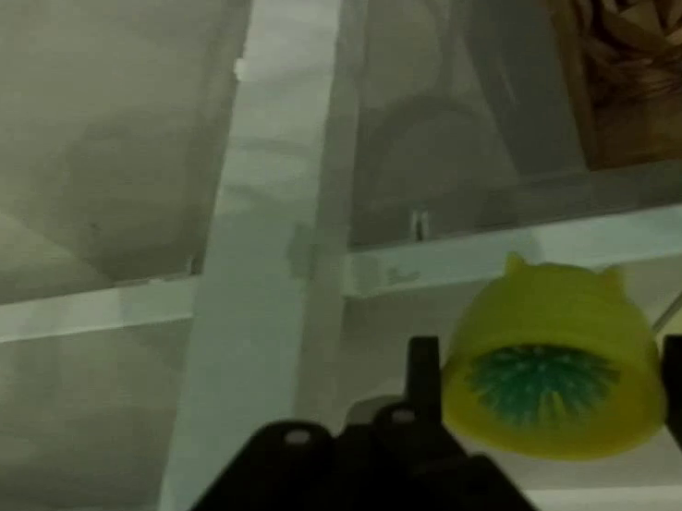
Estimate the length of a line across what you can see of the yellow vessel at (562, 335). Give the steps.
True size ≈ 5.2 cm
Opposite edges: (544, 458), (573, 266)
Size in pixels = √((573 − 544)² + (458 − 266)²) = 194 px
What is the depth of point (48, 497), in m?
0.687
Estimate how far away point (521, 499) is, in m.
0.093
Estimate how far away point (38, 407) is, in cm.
39.1
